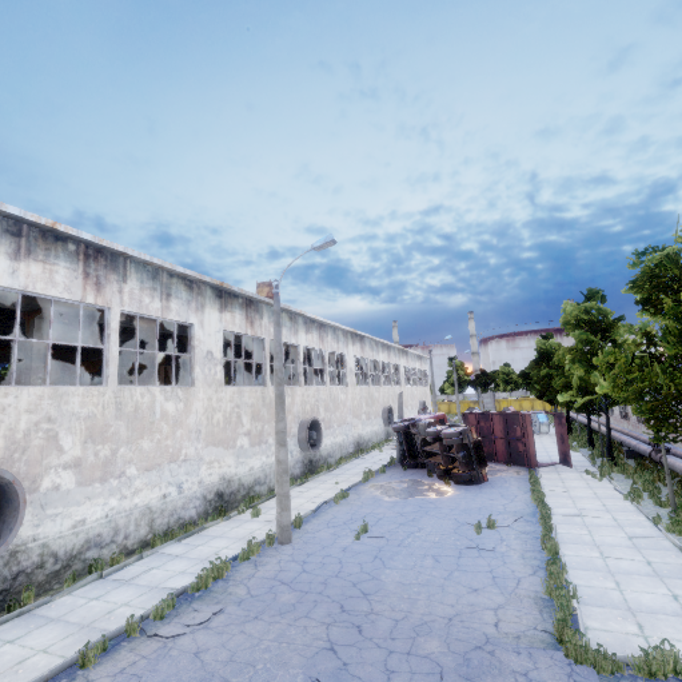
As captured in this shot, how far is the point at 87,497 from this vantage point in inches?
498

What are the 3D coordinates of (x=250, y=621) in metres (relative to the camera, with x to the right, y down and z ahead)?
(-2.00, 6.09, 9.50)

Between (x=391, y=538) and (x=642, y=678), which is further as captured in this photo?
(x=391, y=538)

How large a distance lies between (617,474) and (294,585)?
1926cm

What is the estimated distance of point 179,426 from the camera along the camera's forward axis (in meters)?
16.4

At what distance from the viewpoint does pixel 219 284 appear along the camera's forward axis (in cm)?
1890

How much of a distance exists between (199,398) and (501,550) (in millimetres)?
12163

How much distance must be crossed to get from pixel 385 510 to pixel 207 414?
8380 mm

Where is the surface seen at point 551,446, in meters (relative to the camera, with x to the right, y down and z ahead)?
(16.27, 8.14, 34.09)

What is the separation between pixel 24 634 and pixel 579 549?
14.2 meters

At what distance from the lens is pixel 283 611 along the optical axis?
9.85 metres

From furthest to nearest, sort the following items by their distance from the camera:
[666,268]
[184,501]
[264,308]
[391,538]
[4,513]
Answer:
1. [264,308]
2. [184,501]
3. [391,538]
4. [666,268]
5. [4,513]

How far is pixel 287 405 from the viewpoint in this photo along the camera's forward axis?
24.6 meters

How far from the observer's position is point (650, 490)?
18.2 metres

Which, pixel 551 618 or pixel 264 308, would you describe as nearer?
pixel 551 618

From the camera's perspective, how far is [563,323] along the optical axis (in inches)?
1009

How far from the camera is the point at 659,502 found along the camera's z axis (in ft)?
54.5

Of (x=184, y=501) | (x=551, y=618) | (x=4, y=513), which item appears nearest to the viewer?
(x=551, y=618)

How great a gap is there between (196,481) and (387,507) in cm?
792

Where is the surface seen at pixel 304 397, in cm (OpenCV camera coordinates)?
(-231, 349, 2681)

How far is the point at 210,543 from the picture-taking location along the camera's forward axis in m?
14.7

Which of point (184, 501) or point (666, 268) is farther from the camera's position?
point (184, 501)

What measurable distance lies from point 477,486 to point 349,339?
16.8m
